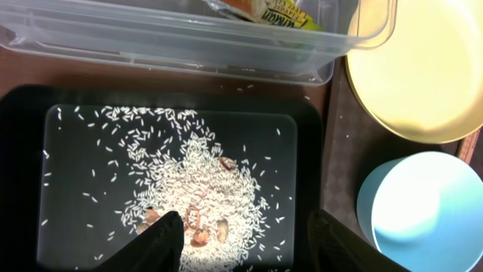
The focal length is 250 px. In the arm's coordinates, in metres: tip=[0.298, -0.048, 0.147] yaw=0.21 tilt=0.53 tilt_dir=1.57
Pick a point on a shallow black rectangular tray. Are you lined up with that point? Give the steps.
Shallow black rectangular tray: pixel (27, 102)
Where the gripper would land: (223, 178)
Error right in the picture: about -0.171 m
Error up in the picture: about 0.067 m
Picture right, in the arm's axes = (cos(yaw), sin(yaw)) = (cos(0.21), sin(0.21)) = (0.978, 0.208)
Picture up, in the arm's axes = (-sin(yaw), cos(yaw)) = (-0.208, 0.978)
Move = error right * picture right + error up * picture up = -0.171 * (0.978, 0.208) + 0.067 * (-0.208, 0.978) = (-0.181, 0.030) m
New position = tip + move = (0.298, -0.048) + (-0.181, 0.030) = (0.117, -0.018) m
Distance to move = sqrt((-0.181)^2 + 0.030^2) = 0.183 m
Lined up (within 0.02 m)? 0.183 >= 0.02, so no
